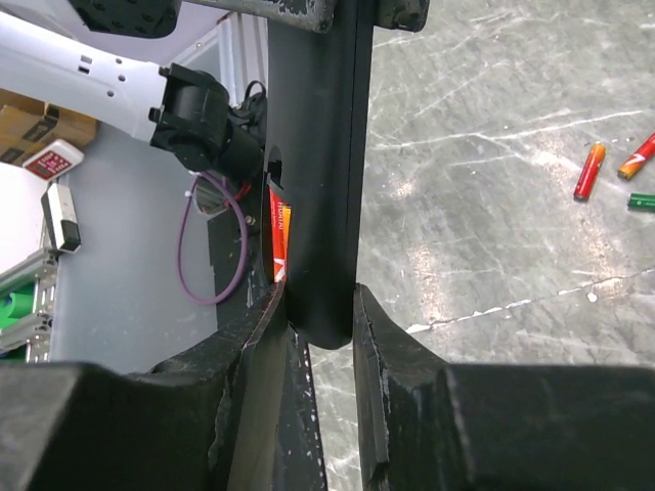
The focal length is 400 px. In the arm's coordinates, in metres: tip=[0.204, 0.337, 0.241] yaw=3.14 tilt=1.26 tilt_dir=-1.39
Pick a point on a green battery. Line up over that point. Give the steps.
Green battery: pixel (638, 202)
Where the gripper would land: (320, 293)
Gap right in the picture ≈ 0.136 m
Gap up in the picture ≈ 0.095 m
Picture right, in the arm's axes = (cos(yaw), sin(yaw)) = (cos(3.14), sin(3.14)) = (-1.000, 0.002)
Picture up, in the arm's axes = (-sin(yaw), cos(yaw)) = (-0.002, -1.000)
Move = gap right · picture right + gap up · picture up = 0.136 · (-1.000, 0.002) + 0.095 · (-0.002, -1.000) = (-0.136, -0.095) m
Target = tip + move = (0.204, 0.337) + (-0.136, -0.095) = (0.068, 0.242) m
Length of the move = √((-0.136)² + (-0.095)²) = 0.166 m
Lined up to begin with (within 0.02 m)? 0.166 ≥ 0.02, so no
